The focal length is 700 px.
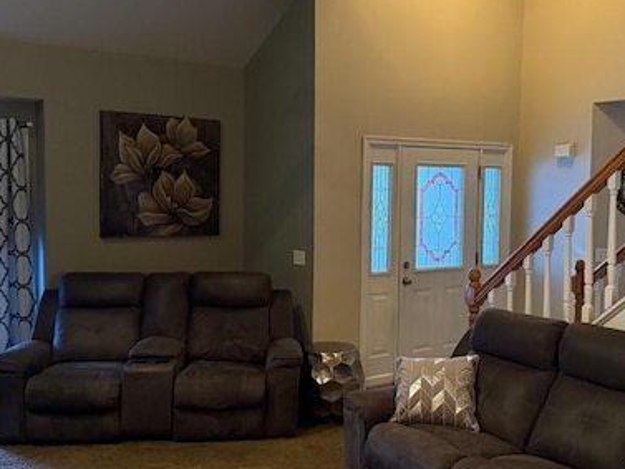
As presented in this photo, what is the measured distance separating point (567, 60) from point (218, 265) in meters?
3.43

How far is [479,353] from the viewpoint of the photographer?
376cm

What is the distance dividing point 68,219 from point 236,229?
1338 millimetres

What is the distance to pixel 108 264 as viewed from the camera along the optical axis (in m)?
5.53

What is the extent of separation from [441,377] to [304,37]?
273 cm

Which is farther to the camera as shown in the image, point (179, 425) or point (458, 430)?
point (179, 425)

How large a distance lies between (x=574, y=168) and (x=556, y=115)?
1.62 ft

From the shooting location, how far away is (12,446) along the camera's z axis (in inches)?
177

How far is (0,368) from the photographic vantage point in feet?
14.7

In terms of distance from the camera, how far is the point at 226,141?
5884mm

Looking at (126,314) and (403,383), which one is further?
(126,314)

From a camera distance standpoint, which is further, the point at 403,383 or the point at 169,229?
the point at 169,229

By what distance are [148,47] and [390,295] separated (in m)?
2.71

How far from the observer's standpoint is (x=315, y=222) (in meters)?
5.05

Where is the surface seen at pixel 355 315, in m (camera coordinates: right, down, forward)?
(0.33, 0.62, 5.32)

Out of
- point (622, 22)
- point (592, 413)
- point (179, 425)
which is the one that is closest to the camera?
point (592, 413)

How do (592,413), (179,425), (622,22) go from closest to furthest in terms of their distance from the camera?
(592,413)
(179,425)
(622,22)

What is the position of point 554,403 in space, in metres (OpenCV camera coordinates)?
(1.15, 0.80, 3.26)

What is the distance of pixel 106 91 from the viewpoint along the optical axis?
5.43 m

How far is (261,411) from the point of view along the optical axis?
180 inches

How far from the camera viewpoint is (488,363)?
12.1 ft

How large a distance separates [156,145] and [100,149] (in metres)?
0.43

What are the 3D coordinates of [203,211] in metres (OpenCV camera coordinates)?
(-0.89, -0.19, 5.77)
